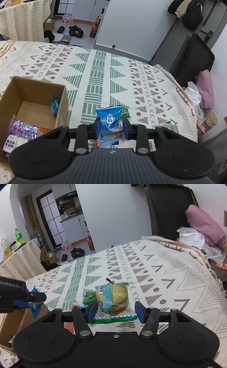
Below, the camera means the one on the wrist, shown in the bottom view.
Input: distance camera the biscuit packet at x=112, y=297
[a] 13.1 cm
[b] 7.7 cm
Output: a
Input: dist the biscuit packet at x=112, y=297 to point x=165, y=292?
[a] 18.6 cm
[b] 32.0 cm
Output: a
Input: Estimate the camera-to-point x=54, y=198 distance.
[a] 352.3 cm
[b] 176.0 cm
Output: b
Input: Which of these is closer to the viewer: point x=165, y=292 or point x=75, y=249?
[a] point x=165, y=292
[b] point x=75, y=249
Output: a
